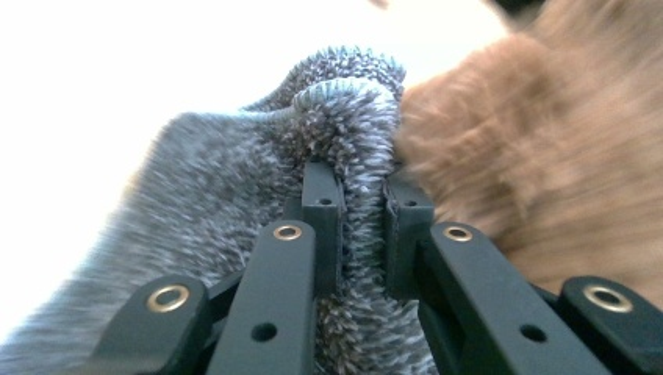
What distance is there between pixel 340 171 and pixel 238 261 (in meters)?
0.051

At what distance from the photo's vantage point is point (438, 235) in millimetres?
78

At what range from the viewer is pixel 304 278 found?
0.208ft

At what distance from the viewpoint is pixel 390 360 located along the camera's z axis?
0.089 m

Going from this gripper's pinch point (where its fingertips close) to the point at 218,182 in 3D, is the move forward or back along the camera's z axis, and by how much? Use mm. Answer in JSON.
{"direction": "forward", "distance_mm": 34}

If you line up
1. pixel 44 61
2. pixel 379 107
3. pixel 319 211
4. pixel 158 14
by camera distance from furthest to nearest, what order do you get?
pixel 158 14 → pixel 44 61 → pixel 379 107 → pixel 319 211

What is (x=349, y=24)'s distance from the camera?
318 mm

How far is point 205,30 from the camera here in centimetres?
24.2

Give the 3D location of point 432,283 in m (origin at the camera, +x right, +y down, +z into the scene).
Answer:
(0.023, 0.022, 0.078)

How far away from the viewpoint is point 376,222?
3.89 inches

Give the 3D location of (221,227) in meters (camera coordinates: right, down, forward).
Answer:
(-0.043, 0.015, 0.131)

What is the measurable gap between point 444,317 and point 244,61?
8.64 inches

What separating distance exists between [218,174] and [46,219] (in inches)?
2.93

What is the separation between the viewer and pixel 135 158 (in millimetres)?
170

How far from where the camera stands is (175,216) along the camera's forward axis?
0.450 ft

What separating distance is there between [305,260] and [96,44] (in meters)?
0.214

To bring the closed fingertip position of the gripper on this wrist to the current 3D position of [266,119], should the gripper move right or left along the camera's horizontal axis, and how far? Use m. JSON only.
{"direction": "left", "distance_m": 0.033}

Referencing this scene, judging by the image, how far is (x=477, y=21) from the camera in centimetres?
44.0

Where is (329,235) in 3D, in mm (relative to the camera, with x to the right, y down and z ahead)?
(-1, 12, 87)

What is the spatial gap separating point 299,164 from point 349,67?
41 millimetres

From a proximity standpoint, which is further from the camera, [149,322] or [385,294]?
[385,294]

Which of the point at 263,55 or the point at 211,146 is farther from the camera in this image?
the point at 263,55

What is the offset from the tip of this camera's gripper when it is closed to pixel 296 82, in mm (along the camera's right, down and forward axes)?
(-20, -41, 37)

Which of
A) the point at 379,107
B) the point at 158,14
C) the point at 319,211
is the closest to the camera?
the point at 319,211

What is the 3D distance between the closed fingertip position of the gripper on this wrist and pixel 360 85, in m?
0.031

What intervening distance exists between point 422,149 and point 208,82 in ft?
0.521

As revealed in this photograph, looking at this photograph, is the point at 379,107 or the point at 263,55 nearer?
the point at 379,107
